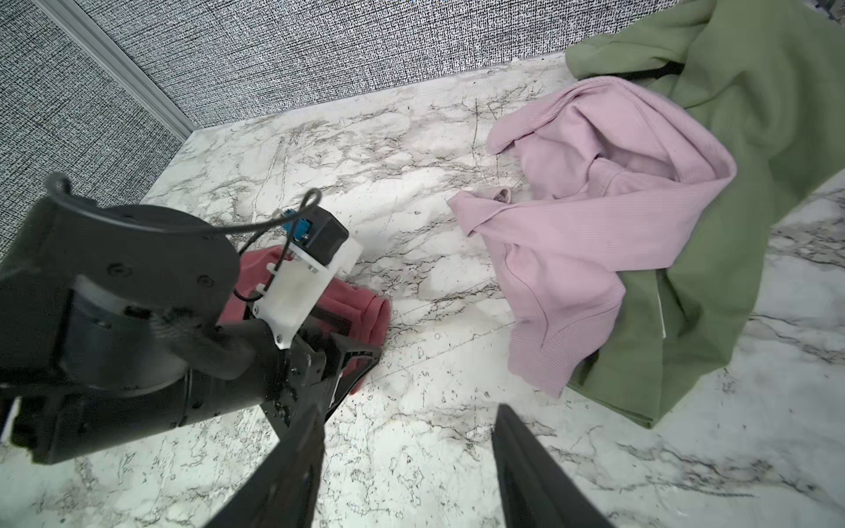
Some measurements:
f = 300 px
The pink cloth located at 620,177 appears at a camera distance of 8 inches.
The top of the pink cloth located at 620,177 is 5 inches above the table.
